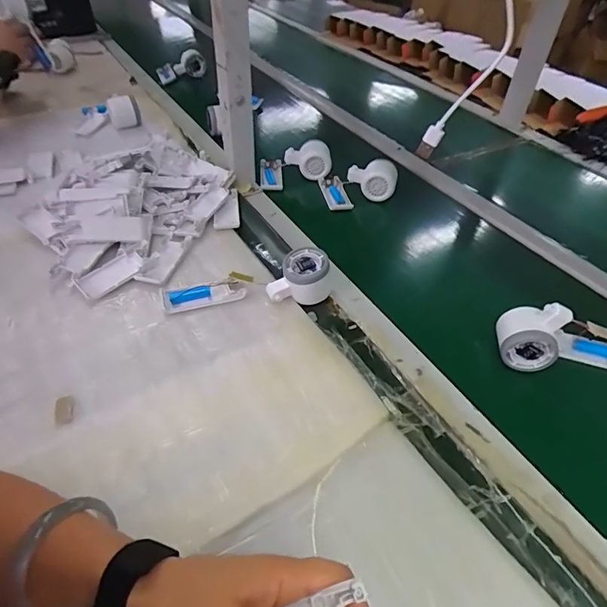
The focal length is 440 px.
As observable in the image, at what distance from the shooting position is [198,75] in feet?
3.796

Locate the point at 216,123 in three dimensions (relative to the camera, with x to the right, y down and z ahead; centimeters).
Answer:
(-17.5, -36.0, 87.3)

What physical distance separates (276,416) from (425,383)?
0.551 ft

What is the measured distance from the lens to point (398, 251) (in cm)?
82.2

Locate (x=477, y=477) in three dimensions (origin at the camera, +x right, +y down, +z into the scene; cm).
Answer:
(16.3, 16.3, 40.7)

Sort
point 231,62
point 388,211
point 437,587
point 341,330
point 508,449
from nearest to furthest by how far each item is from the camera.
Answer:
1. point 437,587
2. point 508,449
3. point 341,330
4. point 231,62
5. point 388,211

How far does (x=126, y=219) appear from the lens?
61.7 cm

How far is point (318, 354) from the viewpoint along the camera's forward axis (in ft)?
1.624

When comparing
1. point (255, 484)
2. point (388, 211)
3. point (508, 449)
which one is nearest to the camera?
point (255, 484)

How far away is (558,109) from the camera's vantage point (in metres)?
1.003

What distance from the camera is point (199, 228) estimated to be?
0.646 metres

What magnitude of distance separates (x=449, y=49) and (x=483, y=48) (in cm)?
14.1

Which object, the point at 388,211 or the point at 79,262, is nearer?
the point at 79,262

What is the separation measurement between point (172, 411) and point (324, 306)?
0.732 feet

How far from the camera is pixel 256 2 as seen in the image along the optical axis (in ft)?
5.774

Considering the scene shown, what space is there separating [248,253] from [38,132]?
63.9 centimetres

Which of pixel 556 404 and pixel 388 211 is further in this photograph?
pixel 388 211

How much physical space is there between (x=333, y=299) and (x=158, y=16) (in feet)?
5.714

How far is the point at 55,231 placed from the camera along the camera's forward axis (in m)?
0.604

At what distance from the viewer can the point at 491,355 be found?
539mm

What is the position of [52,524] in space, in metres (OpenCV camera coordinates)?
(-0.166, 0.146, 0.287)

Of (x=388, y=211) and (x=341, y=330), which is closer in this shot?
(x=341, y=330)

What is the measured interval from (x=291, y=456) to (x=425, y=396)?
16.1cm
